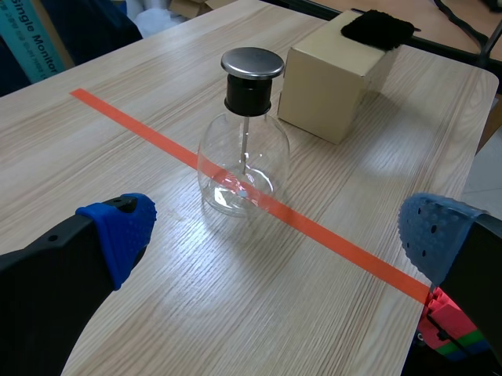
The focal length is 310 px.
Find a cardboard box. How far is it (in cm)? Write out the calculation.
Location: (333, 70)
Endpoints: (293, 46), (362, 97)
Span in the image = sqrt((362 - 293)^2 + (97 - 46)^2) = 86 px
Physical span: about 10.3 cm
Distance = focal length * physical span / span in the image = 310 * 10.3 / 86 = 37.1 cm
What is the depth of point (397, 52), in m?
0.443
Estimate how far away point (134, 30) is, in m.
0.658
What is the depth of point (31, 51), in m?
0.496
